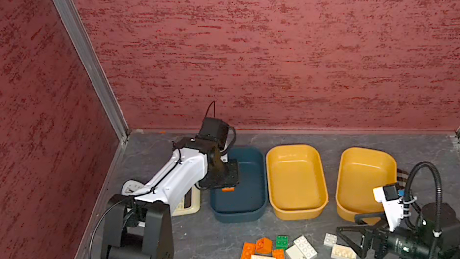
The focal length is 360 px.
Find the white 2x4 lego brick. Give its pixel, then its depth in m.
(301, 247), 0.948 m
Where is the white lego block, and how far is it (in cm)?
(293, 251), 94.4 cm
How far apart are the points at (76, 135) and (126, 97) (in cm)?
23.2
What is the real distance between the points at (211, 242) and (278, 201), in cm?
22.9
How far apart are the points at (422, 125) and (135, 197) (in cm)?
104.5
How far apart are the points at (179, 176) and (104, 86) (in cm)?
67.0
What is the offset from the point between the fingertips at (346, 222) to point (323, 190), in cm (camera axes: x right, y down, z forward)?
-2.0, -5.5, 22.8
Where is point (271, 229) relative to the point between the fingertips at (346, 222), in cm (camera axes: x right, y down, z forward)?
-16.9, 5.4, 21.8
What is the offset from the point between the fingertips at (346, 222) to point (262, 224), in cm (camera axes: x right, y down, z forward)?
-19.3, 4.1, 22.5
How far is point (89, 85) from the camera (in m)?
1.083
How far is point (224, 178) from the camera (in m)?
0.879
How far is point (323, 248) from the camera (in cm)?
95.7
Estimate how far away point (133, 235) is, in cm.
55.9
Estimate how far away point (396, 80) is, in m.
1.117
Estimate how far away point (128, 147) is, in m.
1.199
